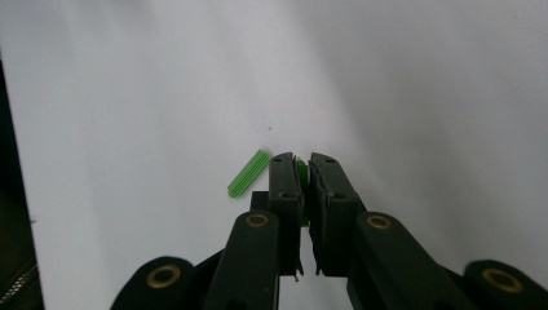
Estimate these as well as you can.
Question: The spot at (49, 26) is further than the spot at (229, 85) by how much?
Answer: That's about 0.9 in.

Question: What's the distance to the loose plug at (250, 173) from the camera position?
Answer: The camera is 5.0 in from the loose plug at (250, 173).

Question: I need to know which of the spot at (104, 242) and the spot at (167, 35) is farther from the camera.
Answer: Farther: the spot at (167, 35)

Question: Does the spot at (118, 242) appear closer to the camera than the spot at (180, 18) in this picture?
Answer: yes

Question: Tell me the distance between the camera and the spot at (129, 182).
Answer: About 5.4 in from the camera.

